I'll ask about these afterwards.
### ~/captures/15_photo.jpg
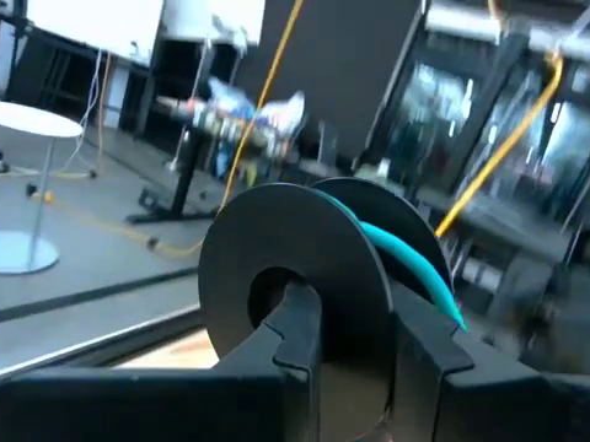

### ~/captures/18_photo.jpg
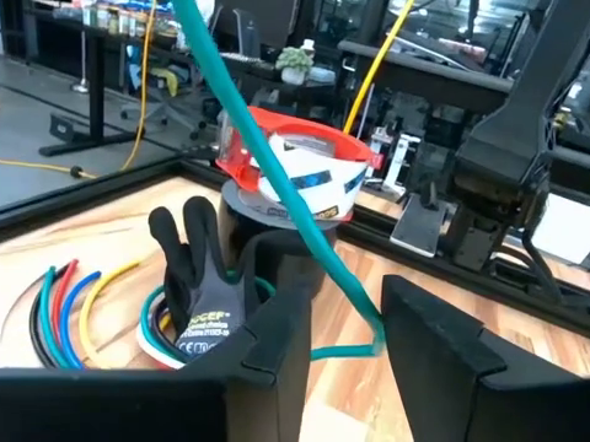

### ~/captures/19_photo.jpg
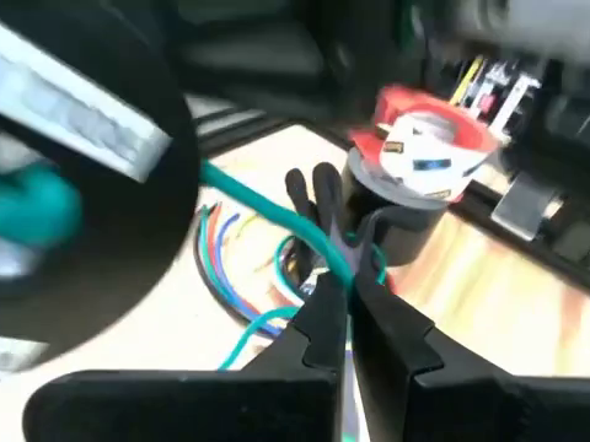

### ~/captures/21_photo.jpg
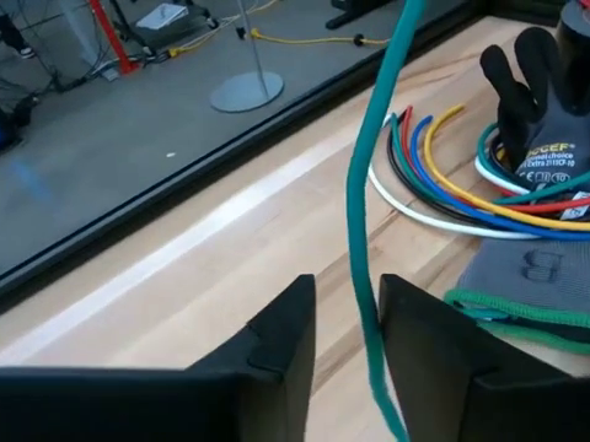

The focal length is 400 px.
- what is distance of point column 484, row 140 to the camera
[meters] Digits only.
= 0.30
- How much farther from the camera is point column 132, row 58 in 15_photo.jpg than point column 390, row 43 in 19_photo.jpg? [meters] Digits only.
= 4.04
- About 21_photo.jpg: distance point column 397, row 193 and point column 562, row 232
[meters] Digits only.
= 0.11
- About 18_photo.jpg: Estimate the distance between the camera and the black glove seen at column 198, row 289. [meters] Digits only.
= 0.26
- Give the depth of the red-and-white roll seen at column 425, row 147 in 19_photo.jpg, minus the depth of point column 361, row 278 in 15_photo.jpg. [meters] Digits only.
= 0.23
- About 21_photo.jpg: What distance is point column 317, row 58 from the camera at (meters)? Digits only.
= 2.42
